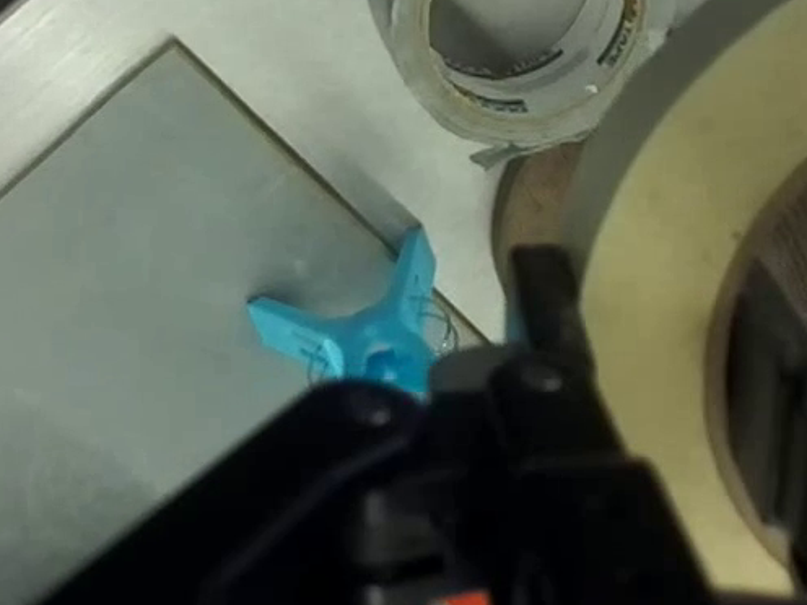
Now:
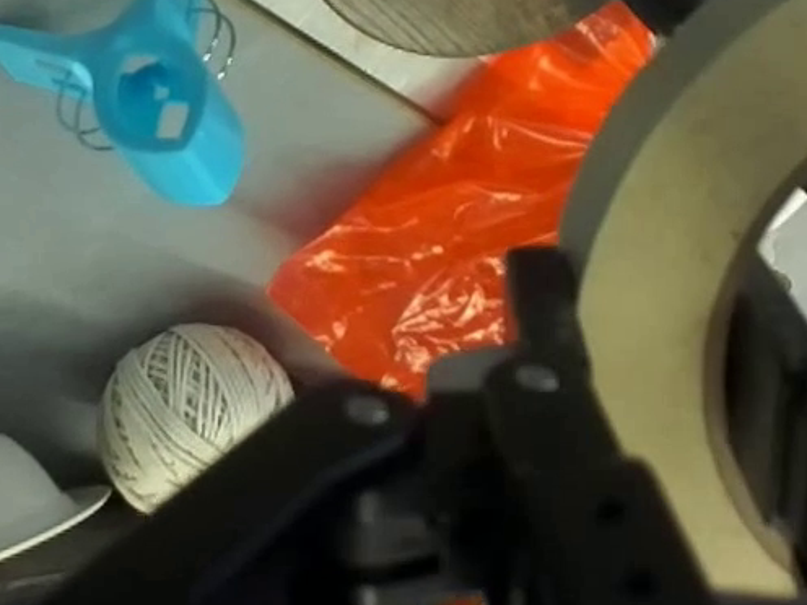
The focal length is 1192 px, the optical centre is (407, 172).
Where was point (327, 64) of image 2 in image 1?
hidden
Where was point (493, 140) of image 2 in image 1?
hidden
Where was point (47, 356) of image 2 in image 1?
hidden
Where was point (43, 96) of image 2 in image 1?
[287, 362]
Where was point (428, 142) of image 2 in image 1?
hidden
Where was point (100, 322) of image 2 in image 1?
hidden
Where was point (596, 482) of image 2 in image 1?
on the gripper
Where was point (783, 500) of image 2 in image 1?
on the gripper
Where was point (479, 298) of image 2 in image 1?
out of view
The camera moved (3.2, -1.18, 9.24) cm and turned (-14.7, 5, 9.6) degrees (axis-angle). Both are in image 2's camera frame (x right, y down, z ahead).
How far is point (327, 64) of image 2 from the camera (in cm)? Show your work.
Same point in image 1: hidden, so can't triangulate
Depth ≈ 46.2 cm
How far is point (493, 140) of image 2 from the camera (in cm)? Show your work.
Same point in image 1: hidden, so can't triangulate
Depth ≈ 50.4 cm
